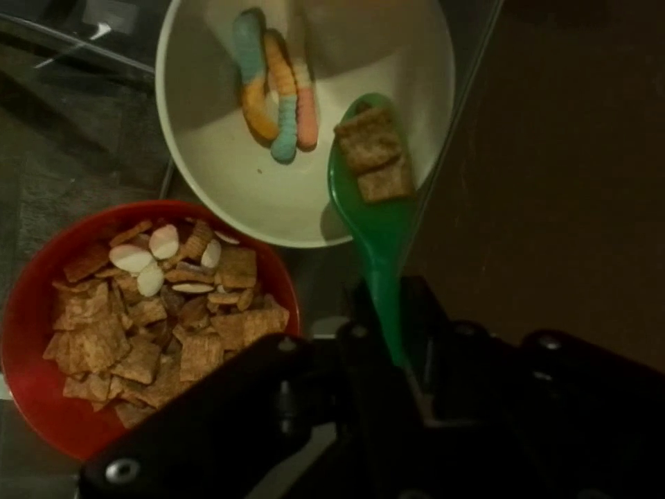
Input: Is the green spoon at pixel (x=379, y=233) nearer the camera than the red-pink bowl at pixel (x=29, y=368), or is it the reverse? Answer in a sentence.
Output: The nearer to the camera, of the green spoon at pixel (x=379, y=233) and the red-pink bowl at pixel (x=29, y=368), is the green spoon.
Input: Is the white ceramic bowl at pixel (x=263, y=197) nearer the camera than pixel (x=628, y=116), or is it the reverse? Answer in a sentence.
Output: The nearer to the camera, of the white ceramic bowl at pixel (x=263, y=197) and pixel (x=628, y=116), is the white ceramic bowl at pixel (x=263, y=197).
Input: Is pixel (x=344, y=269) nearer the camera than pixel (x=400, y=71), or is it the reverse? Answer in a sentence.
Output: The nearer to the camera, of pixel (x=344, y=269) and pixel (x=400, y=71), is pixel (x=400, y=71).
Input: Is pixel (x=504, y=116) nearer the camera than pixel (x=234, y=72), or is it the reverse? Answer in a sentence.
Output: The nearer to the camera, of pixel (x=504, y=116) and pixel (x=234, y=72), is pixel (x=234, y=72).
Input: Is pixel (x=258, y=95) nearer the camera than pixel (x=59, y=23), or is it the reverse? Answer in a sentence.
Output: The nearer to the camera, of pixel (x=258, y=95) and pixel (x=59, y=23), is pixel (x=258, y=95).
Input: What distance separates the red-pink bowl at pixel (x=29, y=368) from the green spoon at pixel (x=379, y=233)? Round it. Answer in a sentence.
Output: In the real scene, the red-pink bowl at pixel (x=29, y=368) and the green spoon at pixel (x=379, y=233) are separated by 15 centimetres, point to point.
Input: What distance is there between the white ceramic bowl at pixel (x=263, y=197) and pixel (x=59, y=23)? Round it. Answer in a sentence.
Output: Measured point to point, the white ceramic bowl at pixel (x=263, y=197) and pixel (x=59, y=23) are 42 centimetres apart.
